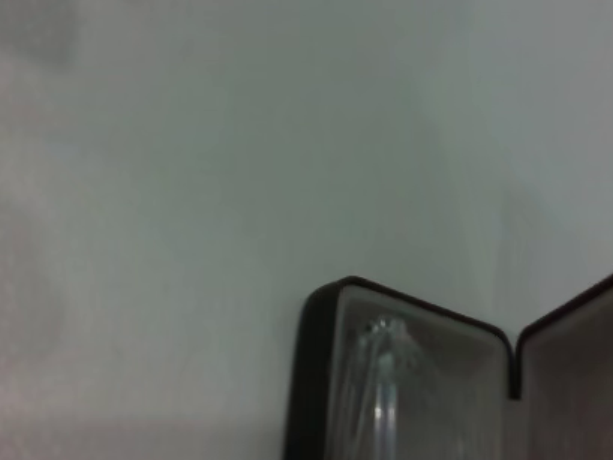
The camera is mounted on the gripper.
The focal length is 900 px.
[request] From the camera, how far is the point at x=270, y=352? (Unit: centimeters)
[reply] It's roughly 21.6 centimeters from the lens.
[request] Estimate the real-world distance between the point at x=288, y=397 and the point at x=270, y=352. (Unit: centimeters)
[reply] About 1.1 centimeters apart.
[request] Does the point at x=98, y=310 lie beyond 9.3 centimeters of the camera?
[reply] Yes.
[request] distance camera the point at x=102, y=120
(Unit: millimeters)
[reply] Estimated at 202 millimeters.
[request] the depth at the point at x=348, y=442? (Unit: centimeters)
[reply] Approximately 21.5 centimeters.
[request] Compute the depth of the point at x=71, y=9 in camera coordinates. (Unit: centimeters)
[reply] 20.3 centimeters.
